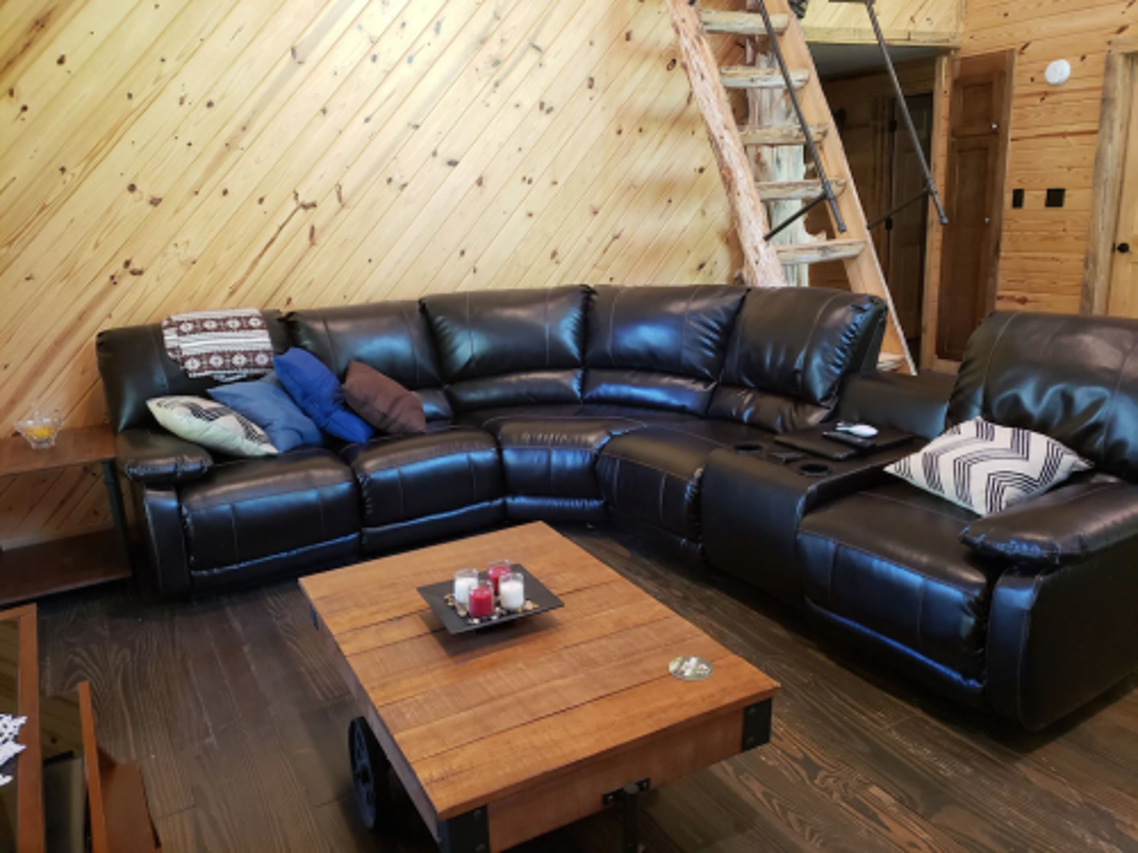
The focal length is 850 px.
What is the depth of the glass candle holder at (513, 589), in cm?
199.2
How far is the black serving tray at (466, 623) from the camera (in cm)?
203.1
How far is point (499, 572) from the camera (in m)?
2.068
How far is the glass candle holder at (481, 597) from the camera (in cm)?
196.0
